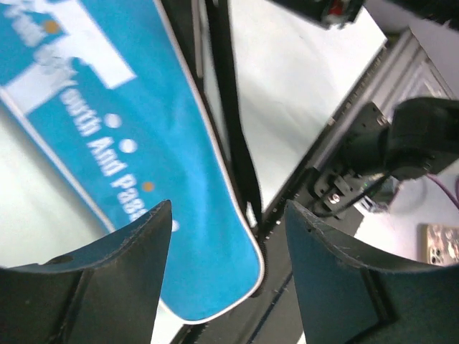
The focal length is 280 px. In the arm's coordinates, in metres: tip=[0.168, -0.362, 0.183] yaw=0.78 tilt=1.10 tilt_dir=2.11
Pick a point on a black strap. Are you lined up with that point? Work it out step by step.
Black strap: pixel (244, 172)
Going straight down, the gripper lands at: (179, 208)
Gap right in the picture ≈ 0.097 m
Gap up in the picture ≈ 0.046 m
Picture right, in the arm's axes = (cos(yaw), sin(yaw)) = (cos(0.78), sin(0.78)) = (0.711, 0.703)
Picture up, in the arm's axes = (-sin(yaw), cos(yaw)) = (-0.703, 0.711)
Move = gap right * picture right + gap up * picture up = 0.097 * (0.711, 0.703) + 0.046 * (-0.703, 0.711) = (0.037, 0.101) m
New position = tip + move = (0.168, -0.362) + (0.037, 0.101) = (0.205, -0.261) m
Length of the move = sqrt(0.037^2 + 0.101^2) = 0.108 m
Lined up (within 0.02 m)? 0.108 >= 0.02, so no
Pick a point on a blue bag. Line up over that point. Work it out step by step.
Blue bag: pixel (97, 84)
Going straight down, the gripper lands at: (179, 208)
Gap right in the picture ≈ -0.072 m
Gap up in the picture ≈ 0.105 m
Picture right, in the arm's axes = (cos(yaw), sin(yaw)) = (cos(0.78), sin(0.78)) = (0.711, 0.703)
Picture up, in the arm's axes = (-sin(yaw), cos(yaw)) = (-0.703, 0.711)
Move = gap right * picture right + gap up * picture up = -0.072 * (0.711, 0.703) + 0.105 * (-0.703, 0.711) = (-0.125, 0.024) m
New position = tip + move = (0.168, -0.362) + (-0.125, 0.024) = (0.043, -0.338) m
Length of the move = sqrt((-0.125)^2 + 0.024^2) = 0.127 m
Lined up before the move (within 0.02 m)? 0.127 >= 0.02, so no
